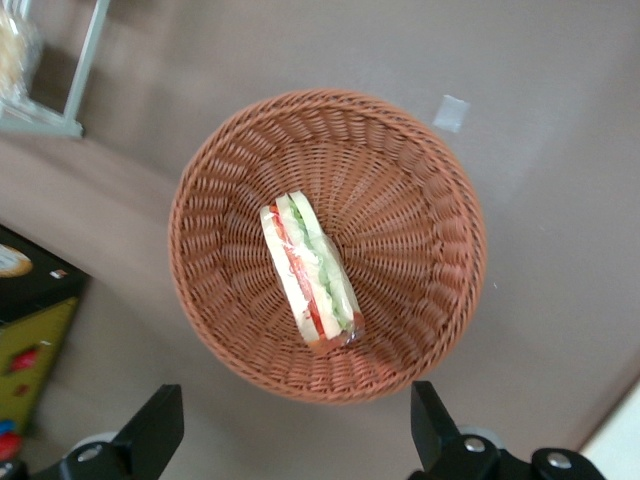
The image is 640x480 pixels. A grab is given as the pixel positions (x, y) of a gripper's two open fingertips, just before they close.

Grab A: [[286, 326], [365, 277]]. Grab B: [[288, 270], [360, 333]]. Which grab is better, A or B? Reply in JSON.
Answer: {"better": "A", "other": "slips"}

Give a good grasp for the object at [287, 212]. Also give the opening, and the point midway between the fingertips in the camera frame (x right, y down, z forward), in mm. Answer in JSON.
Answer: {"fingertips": [[286, 324], [355, 264]], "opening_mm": 79, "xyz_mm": [-2, 41, 320]}

